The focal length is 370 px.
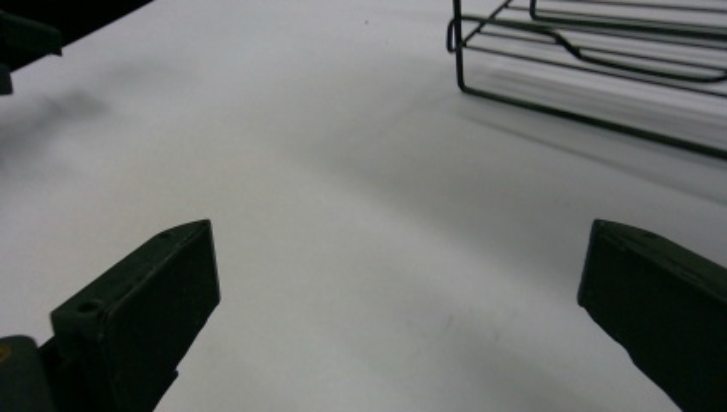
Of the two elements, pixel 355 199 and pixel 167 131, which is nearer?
pixel 355 199

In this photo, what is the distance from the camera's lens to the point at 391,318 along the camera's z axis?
0.522 ft

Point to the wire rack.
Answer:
[592,60]

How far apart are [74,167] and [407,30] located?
0.296 m

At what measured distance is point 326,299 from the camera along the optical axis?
0.563 feet

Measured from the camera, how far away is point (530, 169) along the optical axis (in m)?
0.197

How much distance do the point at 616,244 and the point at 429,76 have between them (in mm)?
220

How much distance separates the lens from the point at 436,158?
0.707 feet

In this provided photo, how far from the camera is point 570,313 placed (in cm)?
14.5

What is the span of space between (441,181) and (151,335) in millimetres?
163

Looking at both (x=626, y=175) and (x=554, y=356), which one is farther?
(x=626, y=175)

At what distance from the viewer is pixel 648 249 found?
7.2 cm

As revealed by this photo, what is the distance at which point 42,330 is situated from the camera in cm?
19.4

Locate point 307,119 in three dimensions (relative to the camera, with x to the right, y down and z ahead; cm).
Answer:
(-4.0, -6.2, 26.9)

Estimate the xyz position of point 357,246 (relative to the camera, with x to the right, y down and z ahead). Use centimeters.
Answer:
(-0.3, 2.0, 18.7)

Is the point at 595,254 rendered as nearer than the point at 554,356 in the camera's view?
Yes

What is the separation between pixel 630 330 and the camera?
0.076 m
